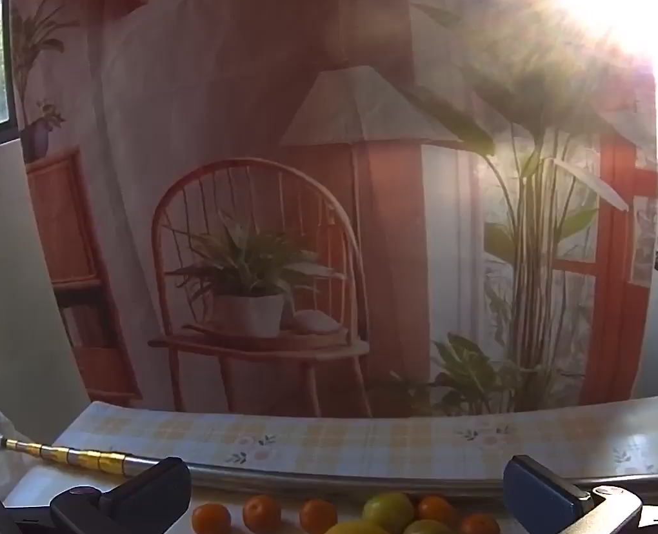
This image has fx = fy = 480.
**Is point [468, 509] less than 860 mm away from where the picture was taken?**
Yes

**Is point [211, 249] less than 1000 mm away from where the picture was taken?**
Yes

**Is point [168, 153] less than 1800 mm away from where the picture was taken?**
Yes

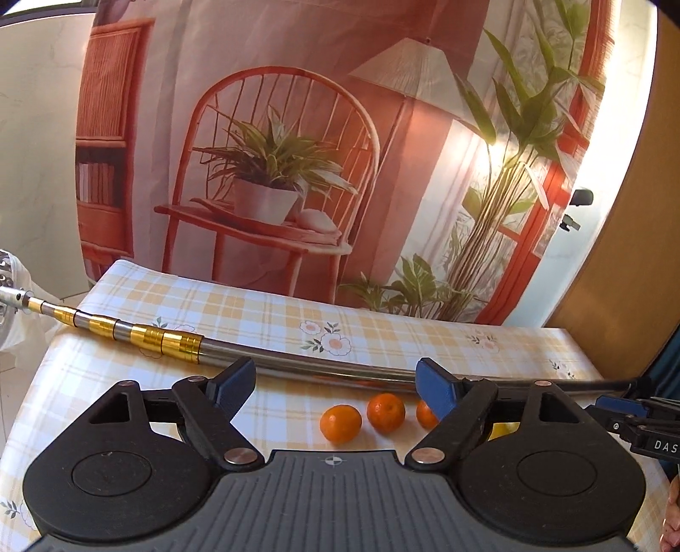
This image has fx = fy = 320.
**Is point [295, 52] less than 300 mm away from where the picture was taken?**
No

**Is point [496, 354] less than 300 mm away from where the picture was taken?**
No

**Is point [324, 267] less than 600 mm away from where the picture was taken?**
No

